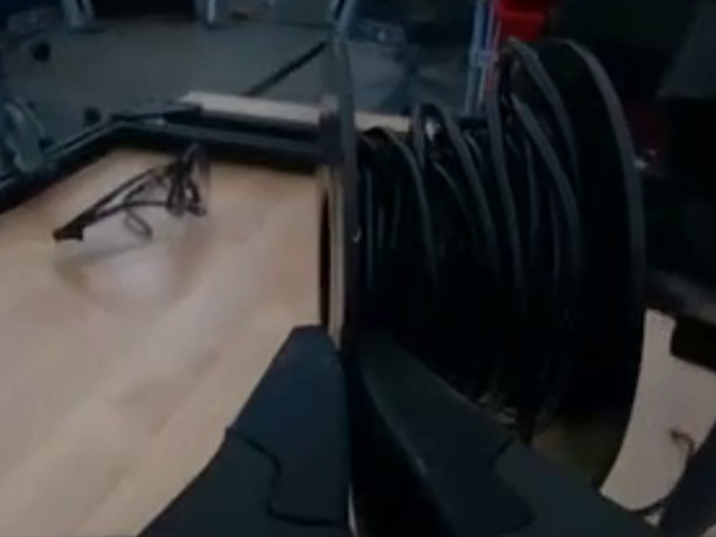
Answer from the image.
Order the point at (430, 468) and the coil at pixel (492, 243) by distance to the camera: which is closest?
the point at (430, 468)
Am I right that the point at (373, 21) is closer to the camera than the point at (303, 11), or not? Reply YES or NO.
YES
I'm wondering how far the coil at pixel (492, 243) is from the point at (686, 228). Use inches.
~5.6 inches
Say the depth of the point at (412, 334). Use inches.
~5.0 inches
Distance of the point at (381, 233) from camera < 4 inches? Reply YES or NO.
NO
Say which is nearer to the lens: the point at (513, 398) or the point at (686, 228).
the point at (513, 398)
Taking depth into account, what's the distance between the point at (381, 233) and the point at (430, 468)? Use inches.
~2.4 inches
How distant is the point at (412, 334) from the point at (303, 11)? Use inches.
~176.9 inches
